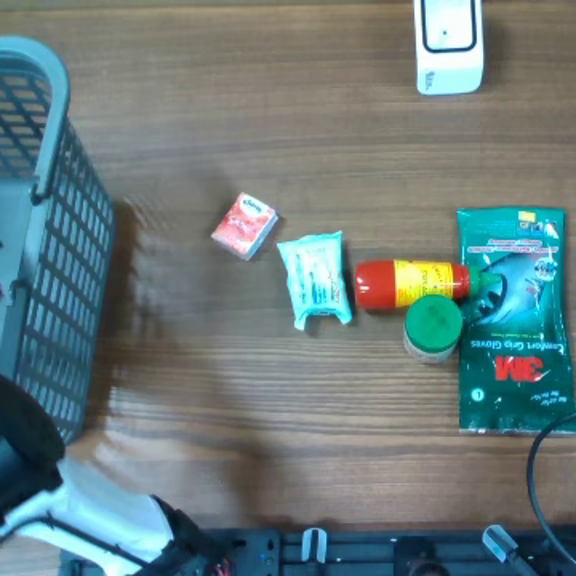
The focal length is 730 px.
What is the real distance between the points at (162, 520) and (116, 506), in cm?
7.9
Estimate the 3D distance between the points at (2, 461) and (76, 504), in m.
0.094
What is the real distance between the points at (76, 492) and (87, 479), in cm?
4.8
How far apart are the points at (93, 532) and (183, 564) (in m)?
0.142
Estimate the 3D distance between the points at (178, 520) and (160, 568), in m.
0.046
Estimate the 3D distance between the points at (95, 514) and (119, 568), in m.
0.102
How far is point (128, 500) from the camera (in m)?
0.657
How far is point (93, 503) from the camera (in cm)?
57.2
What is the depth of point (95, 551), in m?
0.604
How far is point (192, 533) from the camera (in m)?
0.715
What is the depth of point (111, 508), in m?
0.602
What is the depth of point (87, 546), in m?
0.592
